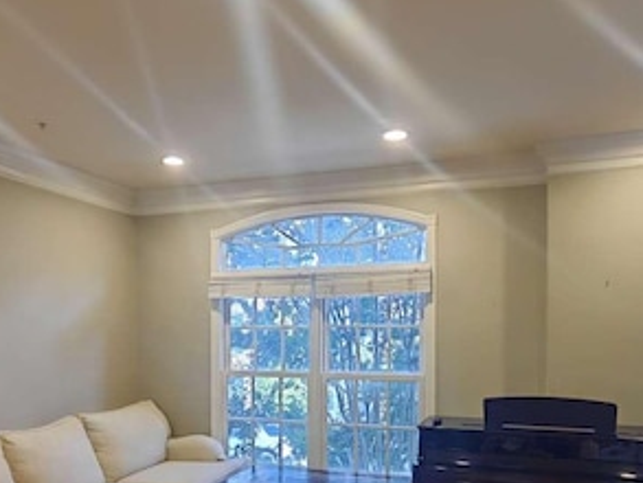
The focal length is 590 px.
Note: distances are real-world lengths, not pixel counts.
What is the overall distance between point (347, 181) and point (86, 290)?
207 cm

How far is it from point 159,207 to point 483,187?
251 centimetres

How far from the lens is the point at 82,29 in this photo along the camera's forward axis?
7.69ft

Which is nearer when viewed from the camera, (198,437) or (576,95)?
(576,95)

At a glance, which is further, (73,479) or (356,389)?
(356,389)

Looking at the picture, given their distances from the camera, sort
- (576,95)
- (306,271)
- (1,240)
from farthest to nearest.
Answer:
(306,271)
(1,240)
(576,95)

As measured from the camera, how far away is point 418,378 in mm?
3998

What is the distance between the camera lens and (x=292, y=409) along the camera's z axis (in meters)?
4.35

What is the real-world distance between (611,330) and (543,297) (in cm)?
47

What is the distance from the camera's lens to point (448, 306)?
3.96m

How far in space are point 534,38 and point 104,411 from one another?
3686 mm

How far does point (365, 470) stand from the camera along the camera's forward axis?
13.3 ft

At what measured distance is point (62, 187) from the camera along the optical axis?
13.6ft

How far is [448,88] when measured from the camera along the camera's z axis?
2925 mm

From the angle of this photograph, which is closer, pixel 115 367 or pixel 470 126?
pixel 470 126

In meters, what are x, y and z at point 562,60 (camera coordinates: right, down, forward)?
(1.00, -0.72, 2.64)

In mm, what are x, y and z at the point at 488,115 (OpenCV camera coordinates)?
(869, -627, 3268)

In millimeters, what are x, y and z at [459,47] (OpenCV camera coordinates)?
(543, -741, 2516)

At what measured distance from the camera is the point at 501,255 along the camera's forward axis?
3.90m

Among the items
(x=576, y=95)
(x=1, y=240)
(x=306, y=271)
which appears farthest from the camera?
(x=306, y=271)

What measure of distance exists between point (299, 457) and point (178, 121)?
2550 mm

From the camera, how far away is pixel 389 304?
4182mm

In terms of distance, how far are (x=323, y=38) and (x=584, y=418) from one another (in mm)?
2250
